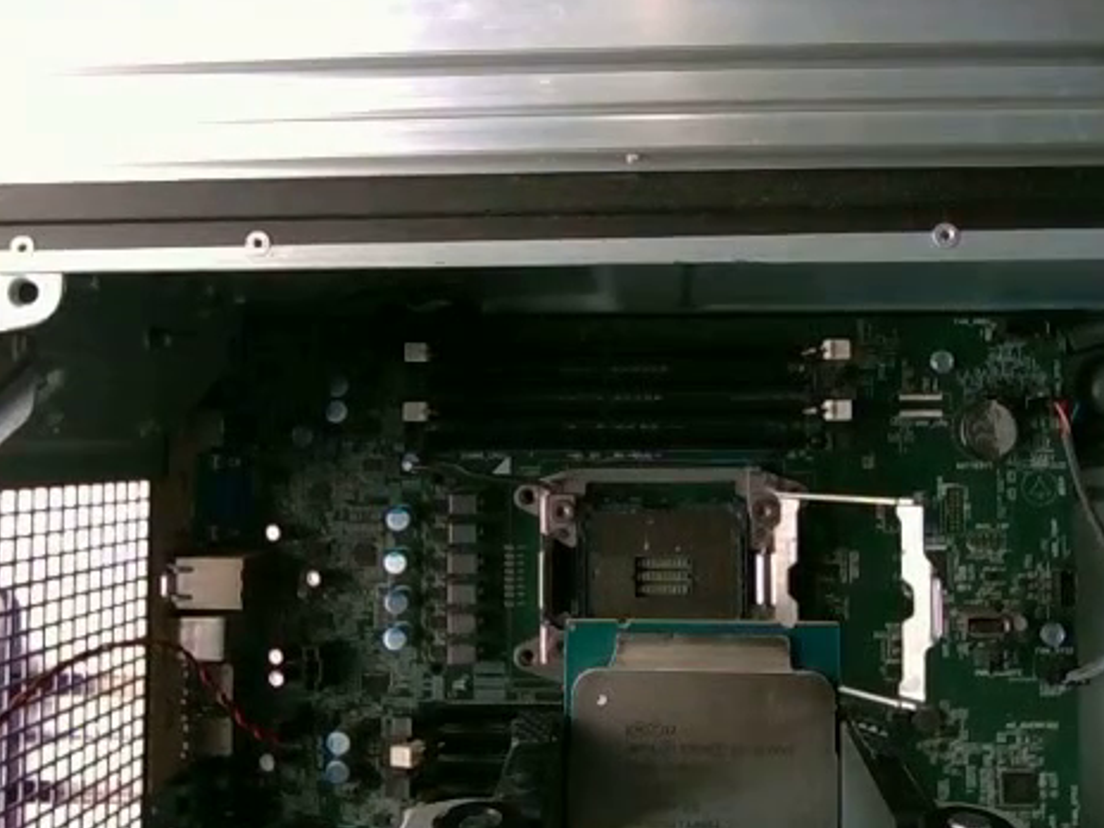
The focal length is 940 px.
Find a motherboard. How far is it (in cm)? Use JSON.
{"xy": [441, 491], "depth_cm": 33.4}
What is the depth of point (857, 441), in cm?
33.2
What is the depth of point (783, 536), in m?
0.320
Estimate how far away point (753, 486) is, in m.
0.328
